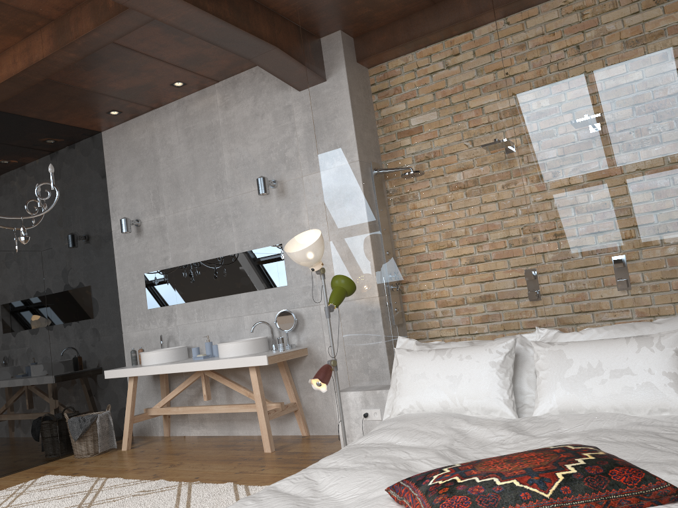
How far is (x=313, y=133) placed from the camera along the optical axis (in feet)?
16.7

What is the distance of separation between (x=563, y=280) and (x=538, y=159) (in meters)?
0.73

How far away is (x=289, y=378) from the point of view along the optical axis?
512 cm

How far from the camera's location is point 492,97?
3.62m

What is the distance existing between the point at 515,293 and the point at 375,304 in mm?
958

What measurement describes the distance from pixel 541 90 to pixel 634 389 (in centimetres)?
179

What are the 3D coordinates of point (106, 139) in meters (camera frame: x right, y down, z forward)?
(-2.59, -1.27, 6.54)

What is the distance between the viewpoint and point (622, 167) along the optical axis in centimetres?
324

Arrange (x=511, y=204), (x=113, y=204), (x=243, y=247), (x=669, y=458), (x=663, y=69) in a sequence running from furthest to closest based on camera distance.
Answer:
(x=113, y=204)
(x=243, y=247)
(x=511, y=204)
(x=663, y=69)
(x=669, y=458)

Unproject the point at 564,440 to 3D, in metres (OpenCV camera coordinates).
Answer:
(0.89, 0.74, 2.33)

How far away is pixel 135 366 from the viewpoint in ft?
18.4

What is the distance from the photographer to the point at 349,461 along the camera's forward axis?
2.51 m

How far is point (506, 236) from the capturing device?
3.57 metres

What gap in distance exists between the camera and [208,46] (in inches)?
193

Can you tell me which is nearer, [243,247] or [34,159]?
[243,247]

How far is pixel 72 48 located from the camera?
4189 millimetres

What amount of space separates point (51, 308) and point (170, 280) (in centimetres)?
115

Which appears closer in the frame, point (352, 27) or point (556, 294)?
point (556, 294)

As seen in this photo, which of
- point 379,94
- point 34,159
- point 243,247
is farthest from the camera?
point 34,159

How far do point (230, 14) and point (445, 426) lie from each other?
302 cm

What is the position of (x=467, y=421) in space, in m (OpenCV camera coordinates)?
(0.62, 0.81, 2.85)

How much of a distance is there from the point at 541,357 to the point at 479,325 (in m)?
0.71

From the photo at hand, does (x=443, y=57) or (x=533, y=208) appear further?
(x=443, y=57)
